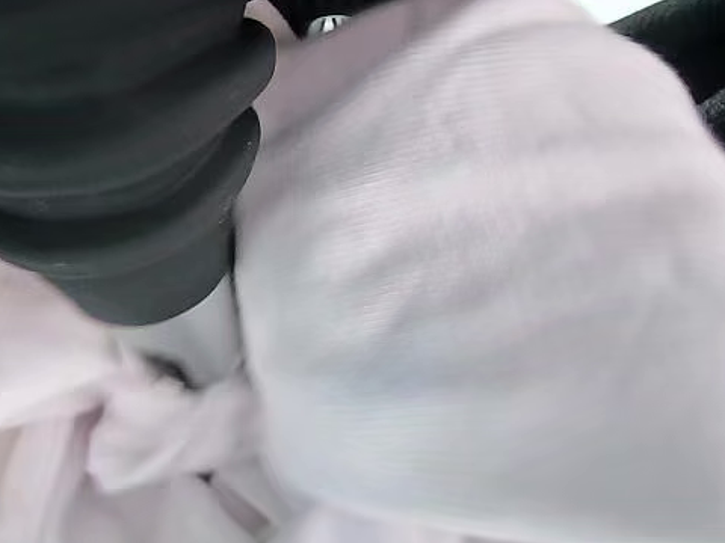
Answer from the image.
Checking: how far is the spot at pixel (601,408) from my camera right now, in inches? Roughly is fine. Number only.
3
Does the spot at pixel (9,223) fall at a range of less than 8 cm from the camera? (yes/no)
Yes
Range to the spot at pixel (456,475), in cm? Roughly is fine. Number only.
8
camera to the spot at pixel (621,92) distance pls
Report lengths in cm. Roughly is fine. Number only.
8
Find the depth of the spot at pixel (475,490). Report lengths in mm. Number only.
77
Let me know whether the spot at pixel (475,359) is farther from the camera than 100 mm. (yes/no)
No
